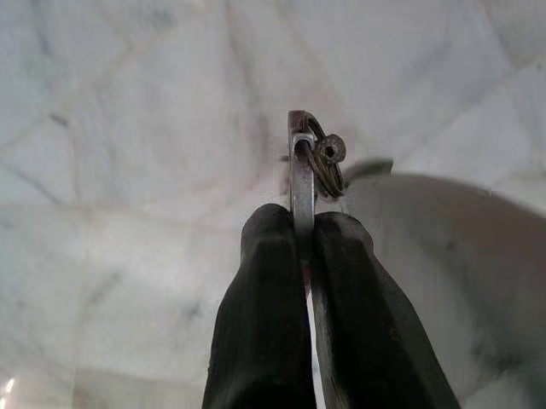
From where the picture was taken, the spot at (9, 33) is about 59.3 centimeters away.
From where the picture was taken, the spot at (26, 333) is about 66.5 centimeters away.
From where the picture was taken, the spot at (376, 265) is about 7.0 centimeters away.
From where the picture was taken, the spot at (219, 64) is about 59.6 centimeters away.
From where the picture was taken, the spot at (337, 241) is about 7.5 centimeters away.
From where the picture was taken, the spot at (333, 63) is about 59.5 centimeters away.
